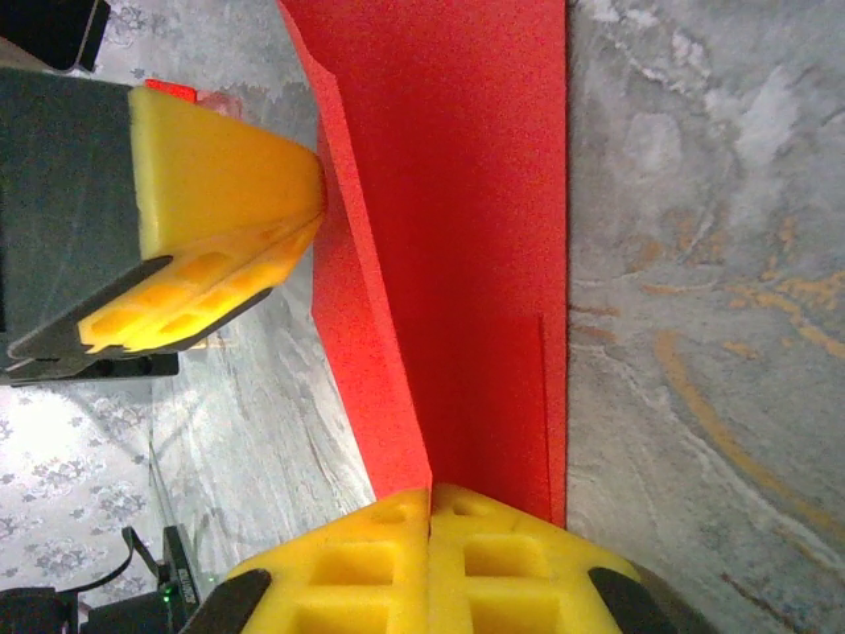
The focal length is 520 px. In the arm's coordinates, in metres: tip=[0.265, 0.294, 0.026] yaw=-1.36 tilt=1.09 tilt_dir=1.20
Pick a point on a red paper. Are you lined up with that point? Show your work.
Red paper: pixel (441, 245)
Spot straight below the gripper: (478, 502)
Error right in the image: about 0.001 m
Error up in the image: about 0.049 m
Image right, in the arm's axes = (cos(yaw), sin(yaw)) = (cos(-1.36), sin(-1.36)) = (0.209, -0.978)
Image up, in the arm's axes = (-sin(yaw), cos(yaw)) = (0.978, 0.209)
Move = error right * image right + error up * image up = 0.001 * (0.209, -0.978) + 0.049 * (0.978, 0.209) = (0.048, 0.009) m
Target = tip + move = (0.265, 0.294) + (0.048, 0.009) = (0.313, 0.303) m
Length of the move = sqrt(0.048^2 + 0.009^2) = 0.049 m
Lined up (within 0.02 m)? 0.049 >= 0.02, so no
